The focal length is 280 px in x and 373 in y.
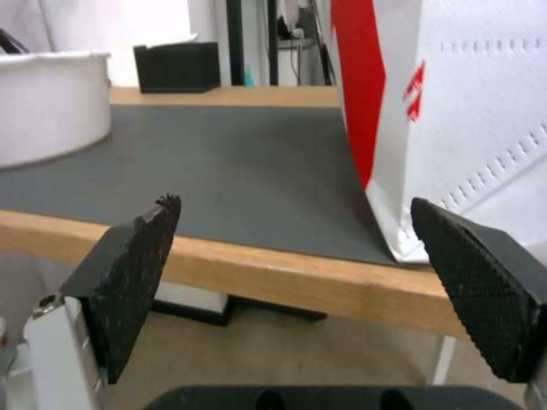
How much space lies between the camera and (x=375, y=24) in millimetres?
163

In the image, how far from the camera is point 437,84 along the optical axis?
0.483 feet

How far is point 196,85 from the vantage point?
29.73 inches

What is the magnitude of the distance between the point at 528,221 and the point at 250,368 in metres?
1.011

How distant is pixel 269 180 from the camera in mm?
319

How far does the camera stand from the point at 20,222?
282 mm

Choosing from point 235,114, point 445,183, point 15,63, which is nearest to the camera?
point 445,183

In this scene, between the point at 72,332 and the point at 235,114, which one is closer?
the point at 72,332

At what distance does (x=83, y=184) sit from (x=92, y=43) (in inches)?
31.97

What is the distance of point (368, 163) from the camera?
19.4 cm

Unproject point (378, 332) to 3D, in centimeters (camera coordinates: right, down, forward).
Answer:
(43.5, 39.6, 113.2)

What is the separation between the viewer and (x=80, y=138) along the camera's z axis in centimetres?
39.9

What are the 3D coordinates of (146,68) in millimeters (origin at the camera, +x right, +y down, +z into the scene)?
(-353, -284, 771)

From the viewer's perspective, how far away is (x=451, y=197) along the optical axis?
0.169 m

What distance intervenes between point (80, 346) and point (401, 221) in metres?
0.174

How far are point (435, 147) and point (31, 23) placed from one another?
1295 mm

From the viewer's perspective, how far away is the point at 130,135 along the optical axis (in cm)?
45.8

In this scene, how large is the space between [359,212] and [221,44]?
977mm

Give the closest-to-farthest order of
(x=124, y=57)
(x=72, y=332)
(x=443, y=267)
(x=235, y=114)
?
(x=72, y=332) → (x=443, y=267) → (x=235, y=114) → (x=124, y=57)

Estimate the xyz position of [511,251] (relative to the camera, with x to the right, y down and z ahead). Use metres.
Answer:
(0.073, 0.011, 0.084)

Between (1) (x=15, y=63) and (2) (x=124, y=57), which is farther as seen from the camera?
(2) (x=124, y=57)

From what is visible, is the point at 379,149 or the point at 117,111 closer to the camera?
the point at 379,149

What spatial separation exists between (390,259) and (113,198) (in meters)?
0.282
